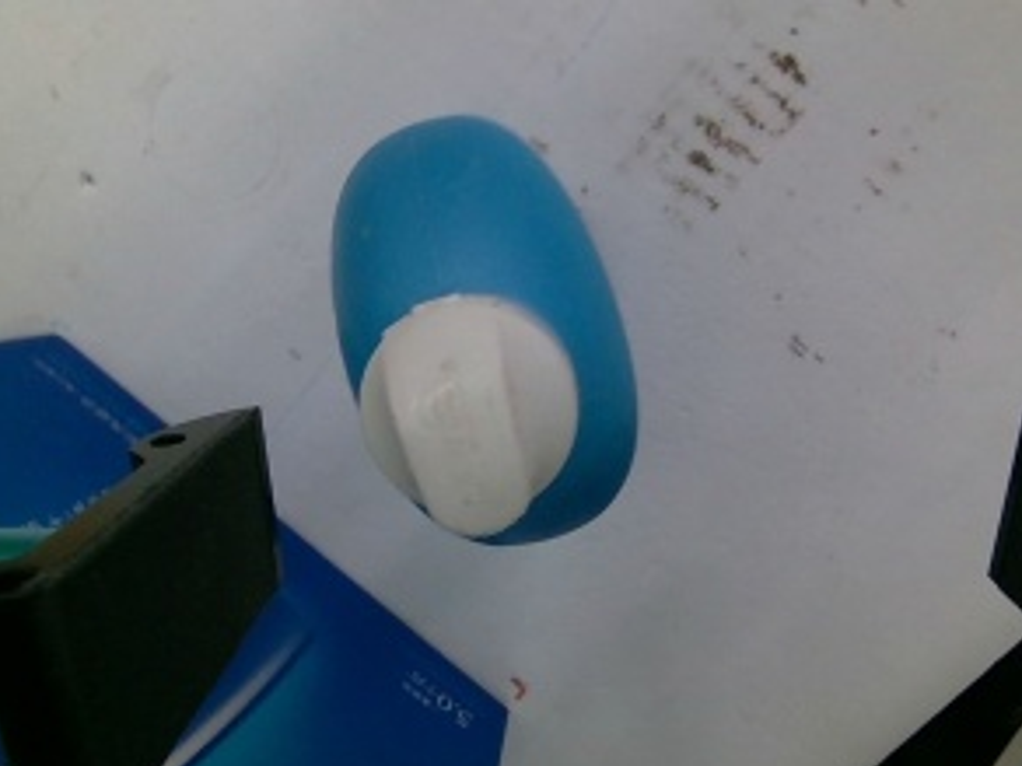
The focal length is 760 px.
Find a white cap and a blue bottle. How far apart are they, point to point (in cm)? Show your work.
White cap: at (467, 383), depth ≈ 10.8 cm
Blue bottle: at (477, 309), depth ≈ 11.4 cm
Gap across the image ≈ 1.1 cm
Depth gap = 11.4 - 10.8 = 0.6 cm
Straight-line distance = √(gap across the image² + depth gap²) = √(1.1² + 0.6²) = 1.3 cm
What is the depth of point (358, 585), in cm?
32.3
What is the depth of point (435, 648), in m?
0.330
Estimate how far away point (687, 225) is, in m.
0.289
